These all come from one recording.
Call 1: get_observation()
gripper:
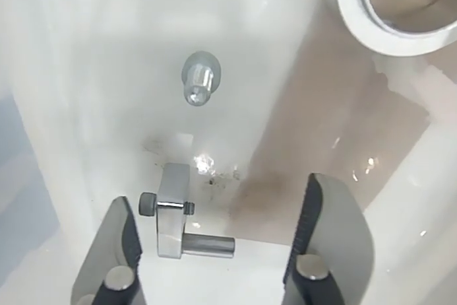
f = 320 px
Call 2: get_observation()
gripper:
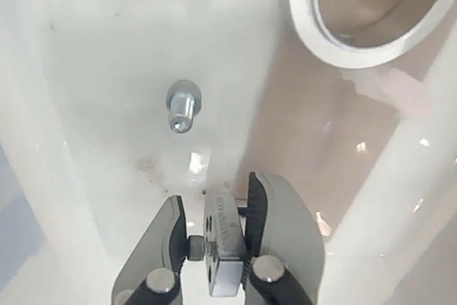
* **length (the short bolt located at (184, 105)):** 19 mm
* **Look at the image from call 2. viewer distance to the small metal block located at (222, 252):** 109 mm
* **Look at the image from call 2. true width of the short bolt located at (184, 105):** 13 mm
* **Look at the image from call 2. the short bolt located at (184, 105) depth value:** 113 mm
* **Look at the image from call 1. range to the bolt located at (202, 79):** 104 mm
